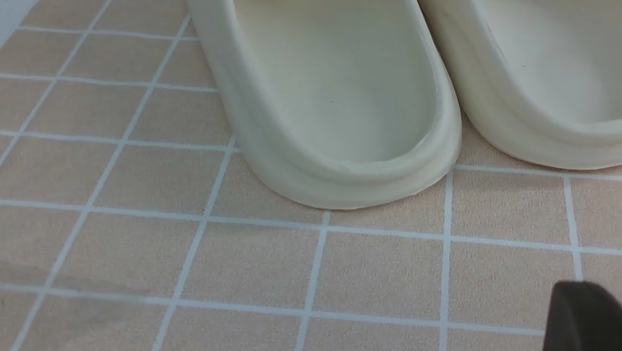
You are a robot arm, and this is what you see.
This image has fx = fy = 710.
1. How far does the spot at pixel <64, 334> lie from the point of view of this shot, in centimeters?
25.6cm
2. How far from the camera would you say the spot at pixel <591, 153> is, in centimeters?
28.7cm
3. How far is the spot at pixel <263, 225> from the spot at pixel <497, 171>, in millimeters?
100mm
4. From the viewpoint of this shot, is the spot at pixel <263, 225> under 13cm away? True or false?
false
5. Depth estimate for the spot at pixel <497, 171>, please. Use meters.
0.295m
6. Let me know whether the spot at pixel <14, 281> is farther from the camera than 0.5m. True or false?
false
